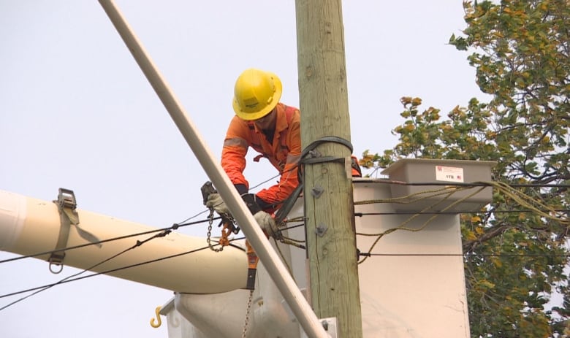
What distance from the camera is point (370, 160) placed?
25133mm

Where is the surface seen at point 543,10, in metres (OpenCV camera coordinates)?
(3.54, -2.17, 23.99)

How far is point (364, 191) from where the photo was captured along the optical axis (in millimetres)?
13678

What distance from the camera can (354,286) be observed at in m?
11.1

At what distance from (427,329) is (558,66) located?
10.8 m

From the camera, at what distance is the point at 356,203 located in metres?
12.2

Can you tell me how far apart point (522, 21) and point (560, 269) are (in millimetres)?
3717

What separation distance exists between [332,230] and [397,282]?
8.32 ft

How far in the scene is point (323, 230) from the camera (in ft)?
37.0

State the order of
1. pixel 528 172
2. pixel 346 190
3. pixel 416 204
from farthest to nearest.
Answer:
pixel 528 172 → pixel 416 204 → pixel 346 190

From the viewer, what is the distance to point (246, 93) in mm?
14375

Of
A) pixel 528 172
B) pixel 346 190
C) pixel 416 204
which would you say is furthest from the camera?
pixel 528 172

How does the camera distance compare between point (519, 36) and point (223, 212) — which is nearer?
point (223, 212)

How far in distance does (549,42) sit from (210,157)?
1526 centimetres

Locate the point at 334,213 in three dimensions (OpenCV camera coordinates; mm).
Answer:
(319, 288, 11297)

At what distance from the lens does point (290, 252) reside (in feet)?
47.4

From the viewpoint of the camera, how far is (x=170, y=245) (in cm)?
1374

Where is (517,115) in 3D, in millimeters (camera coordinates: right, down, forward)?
(3212, -738, 24213)

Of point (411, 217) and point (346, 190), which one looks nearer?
point (346, 190)

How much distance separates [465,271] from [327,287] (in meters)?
12.1

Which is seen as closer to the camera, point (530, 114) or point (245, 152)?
point (245, 152)

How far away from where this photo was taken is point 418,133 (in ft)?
79.6

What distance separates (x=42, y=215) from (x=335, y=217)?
8.53 feet
